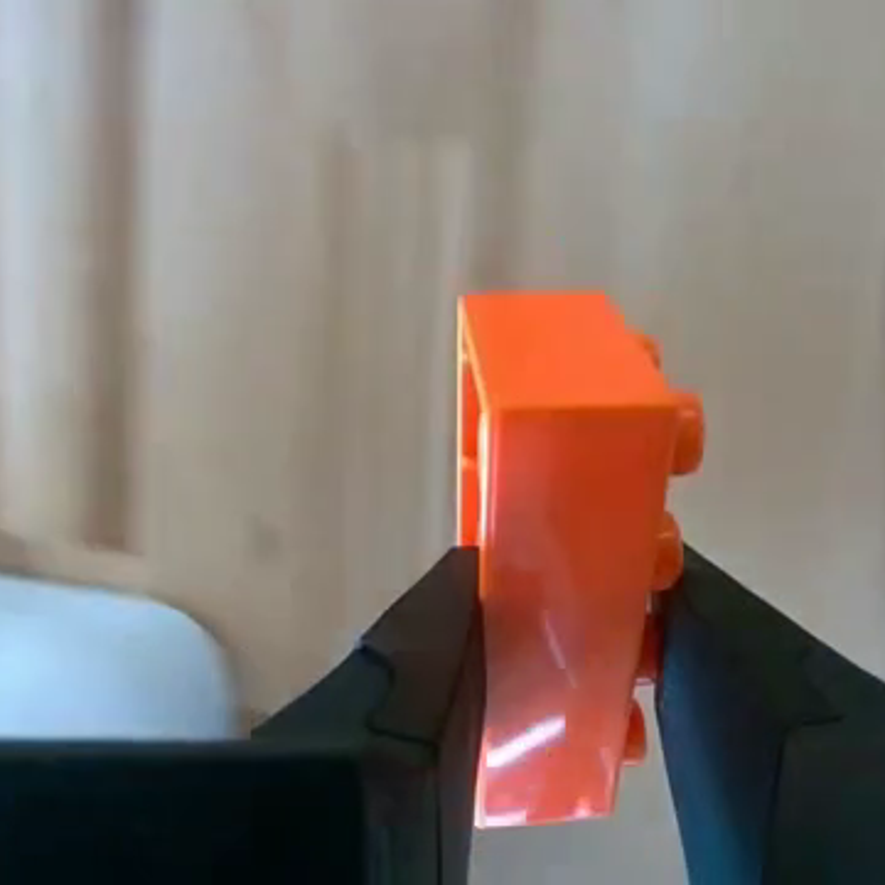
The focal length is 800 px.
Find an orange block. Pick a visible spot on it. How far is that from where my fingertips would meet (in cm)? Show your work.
Where the fingertips would meet: pixel (566, 589), depth ~ 11.0 cm
Orange block: pixel (581, 431), depth ~ 8.0 cm
Forward = object depth - fingertip depth = 8.0 - 11.0 = -3.0 cm
Right of the fingertips ~ -0.1 cm
Down from the fingertips ~ -2.1 cm
Straight-line distance = sqrt(forward**2 + right**2 + down**2) = sqrt((-3.0)**2 + (-0.1)**2 + (-2.1)**2) = 3.7 cm
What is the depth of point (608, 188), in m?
0.18
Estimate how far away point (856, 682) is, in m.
0.07
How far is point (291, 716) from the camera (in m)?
0.06
